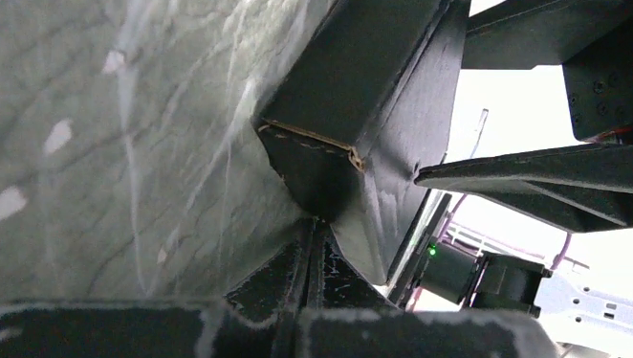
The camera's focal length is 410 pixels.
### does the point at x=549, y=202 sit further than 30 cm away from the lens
No

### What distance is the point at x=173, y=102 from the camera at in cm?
About 7.5 cm

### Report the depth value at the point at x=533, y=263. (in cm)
About 45.0 cm

